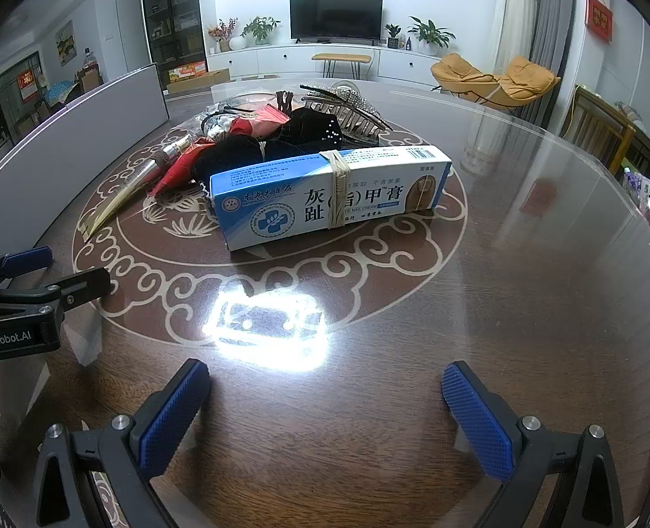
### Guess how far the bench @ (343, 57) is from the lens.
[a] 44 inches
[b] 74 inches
[b] 74 inches

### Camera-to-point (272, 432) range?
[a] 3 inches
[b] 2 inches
[a] 3 inches

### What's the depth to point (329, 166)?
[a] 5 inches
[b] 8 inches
[a] 5 inches

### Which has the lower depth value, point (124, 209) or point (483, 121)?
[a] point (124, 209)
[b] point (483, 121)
[a] point (124, 209)

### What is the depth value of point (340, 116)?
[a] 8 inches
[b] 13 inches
[a] 8 inches

